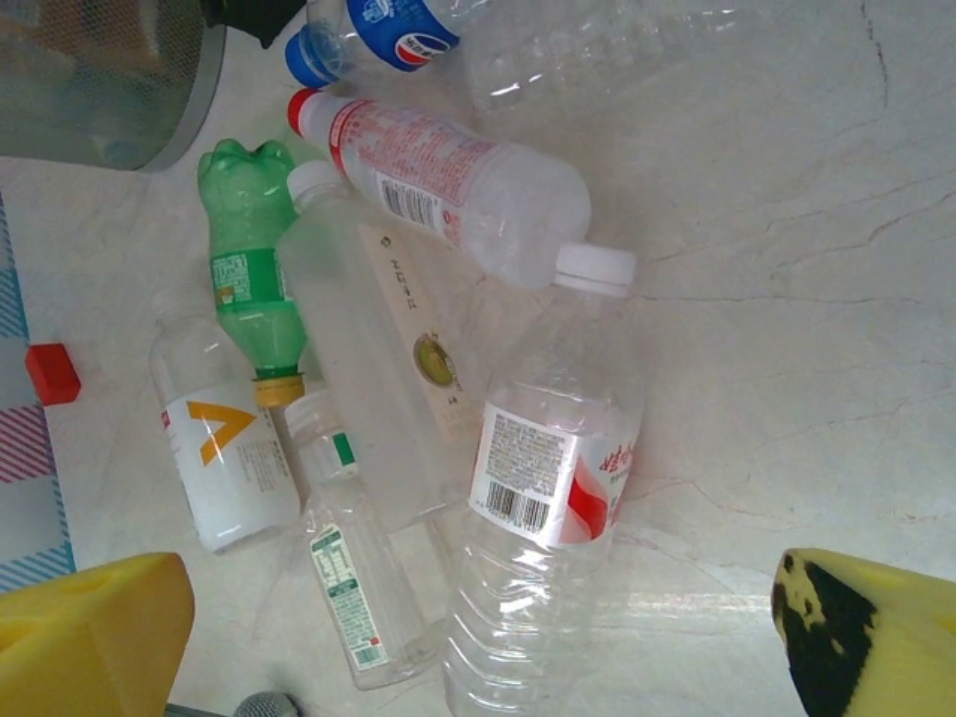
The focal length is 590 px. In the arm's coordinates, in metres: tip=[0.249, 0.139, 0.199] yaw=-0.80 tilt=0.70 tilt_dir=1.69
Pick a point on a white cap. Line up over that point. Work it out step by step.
White cap: pixel (589, 268)
Spot straight below the gripper: (727, 419)
Error right in the picture ≈ -0.043 m
Error up in the picture ≈ 0.062 m
Picture right, in the arm's axes = (cos(yaw), sin(yaw)) = (cos(-0.80), sin(-0.80)) = (0.697, -0.717)
Picture up, in the arm's axes = (-sin(yaw), cos(yaw)) = (0.717, 0.697)
Move = error right × picture right + error up × picture up = -0.043 × (0.697, -0.717) + 0.062 × (0.717, 0.697) = (0.014, 0.074) m
Goal = tip + move = (0.249, 0.139) + (0.014, 0.074) = (0.263, 0.213) m
Distance to move = √(0.014² + 0.074²) = 0.075 m
Lined up before moving (within 0.02 m)? 0.075 ≥ 0.02, so no
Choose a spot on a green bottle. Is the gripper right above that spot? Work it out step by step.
Green bottle: pixel (244, 193)
Spot straight below the gripper: (727, 419)
Error right in the picture ≈ -0.255 m
Error up in the picture ≈ 0.121 m
Picture right, in the arm's axes = (cos(yaw), sin(yaw)) = (cos(-0.80), sin(-0.80)) = (0.697, -0.717)
Picture up, in the arm's axes = (-sin(yaw), cos(yaw)) = (0.717, 0.697)
Move = error right × picture right + error up × picture up = -0.255 × (0.697, -0.717) + 0.121 × (0.717, 0.697) = (-0.091, 0.267) m
Goal = tip + move = (0.249, 0.139) + (-0.091, 0.267) = (0.158, 0.406) m
Distance to move = √((-0.091)² + 0.267²) = 0.282 m
Lined up (within 0.02 m)? 0.282 ≥ 0.02, so no
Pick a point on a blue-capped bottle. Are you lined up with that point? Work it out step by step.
Blue-capped bottle: pixel (353, 38)
Spot straight below the gripper: (727, 419)
Error right in the picture ≈ -0.165 m
Error up in the picture ≈ 0.184 m
Picture right, in the arm's axes = (cos(yaw), sin(yaw)) = (cos(-0.80), sin(-0.80)) = (0.697, -0.717)
Picture up, in the arm's axes = (-sin(yaw), cos(yaw)) = (0.717, 0.697)
Move = error right × picture right + error up × picture up = -0.165 × (0.697, -0.717) + 0.184 × (0.717, 0.697) = (0.017, 0.247) m
Goal = tip + move = (0.249, 0.139) + (0.017, 0.247) = (0.266, 0.386) m
Distance to move = √(0.017² + 0.247²) = 0.248 m
Lined up (within 0.02 m)? 0.248 ≥ 0.02, so no
